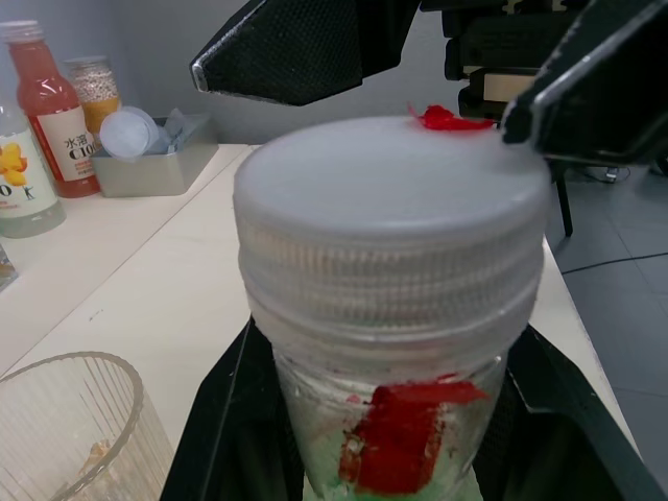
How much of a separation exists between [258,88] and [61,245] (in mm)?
427

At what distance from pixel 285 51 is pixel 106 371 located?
14.4 cm

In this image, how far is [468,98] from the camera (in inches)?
4.80

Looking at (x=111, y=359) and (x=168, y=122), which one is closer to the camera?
(x=111, y=359)

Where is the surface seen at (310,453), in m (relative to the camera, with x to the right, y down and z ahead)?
(-0.004, 0.032, 0.064)

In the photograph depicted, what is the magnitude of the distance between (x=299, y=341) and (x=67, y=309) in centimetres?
35.6

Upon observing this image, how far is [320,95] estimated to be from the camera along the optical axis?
100 mm

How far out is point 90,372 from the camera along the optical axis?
16.5 cm

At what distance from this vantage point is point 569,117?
6.3cm

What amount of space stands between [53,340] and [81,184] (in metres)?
0.264

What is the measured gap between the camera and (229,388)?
61 mm

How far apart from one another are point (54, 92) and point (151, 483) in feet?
1.587

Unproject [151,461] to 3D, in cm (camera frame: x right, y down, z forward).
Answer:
(-6.7, 7.8, 14.9)

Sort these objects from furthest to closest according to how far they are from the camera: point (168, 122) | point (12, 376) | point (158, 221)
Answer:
point (168, 122) → point (158, 221) → point (12, 376)

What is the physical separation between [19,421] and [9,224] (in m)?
0.347

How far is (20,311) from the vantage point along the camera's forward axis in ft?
1.098

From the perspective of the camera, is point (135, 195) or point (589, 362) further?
point (135, 195)

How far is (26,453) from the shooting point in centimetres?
16.1

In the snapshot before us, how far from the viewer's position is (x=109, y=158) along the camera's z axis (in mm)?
474

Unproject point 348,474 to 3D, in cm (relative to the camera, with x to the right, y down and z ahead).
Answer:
(0.2, 3.3, 6.0)

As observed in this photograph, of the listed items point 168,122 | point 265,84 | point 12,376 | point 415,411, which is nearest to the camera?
point 415,411

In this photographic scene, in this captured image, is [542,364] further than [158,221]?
No

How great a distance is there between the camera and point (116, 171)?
48.3cm
